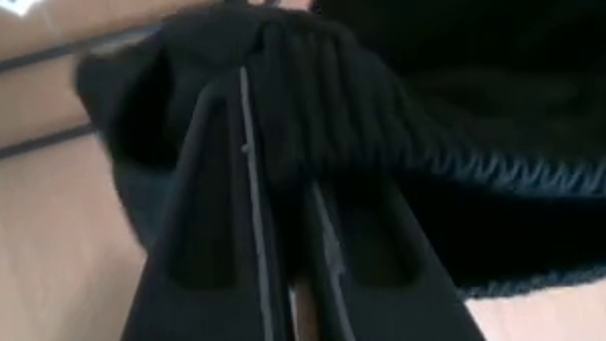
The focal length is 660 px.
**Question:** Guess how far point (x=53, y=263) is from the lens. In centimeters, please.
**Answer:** It's 120.4 centimeters away.

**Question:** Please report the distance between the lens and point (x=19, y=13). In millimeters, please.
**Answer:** Maybe 1228 millimeters.

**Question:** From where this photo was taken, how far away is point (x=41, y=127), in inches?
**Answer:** It's 48.0 inches away.

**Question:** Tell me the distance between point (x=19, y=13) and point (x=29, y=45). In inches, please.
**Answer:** Looks like 2.8 inches.

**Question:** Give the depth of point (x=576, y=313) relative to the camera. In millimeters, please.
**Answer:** Maybe 1424 millimeters.

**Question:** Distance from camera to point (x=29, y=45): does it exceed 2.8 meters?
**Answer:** nope

